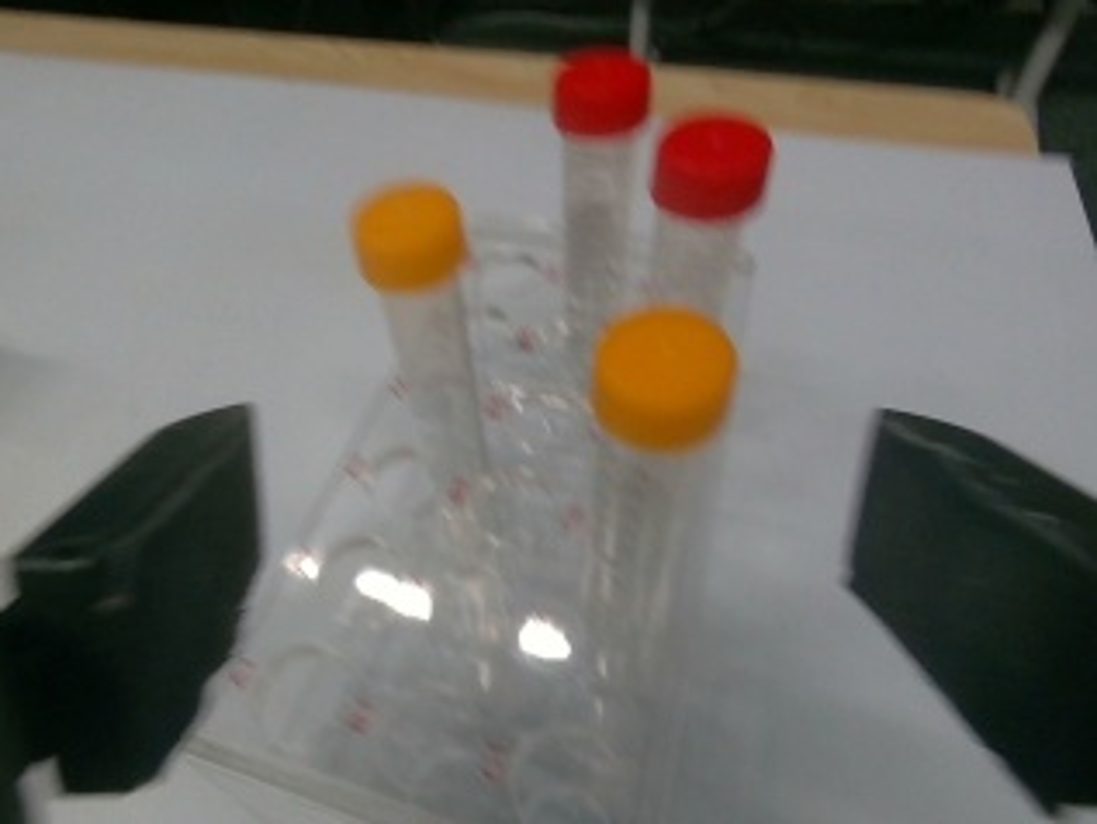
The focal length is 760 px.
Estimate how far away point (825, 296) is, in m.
0.29
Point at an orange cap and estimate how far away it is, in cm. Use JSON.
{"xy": [666, 351], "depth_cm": 10.8}
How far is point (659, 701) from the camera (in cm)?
18.5
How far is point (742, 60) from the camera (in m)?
1.67
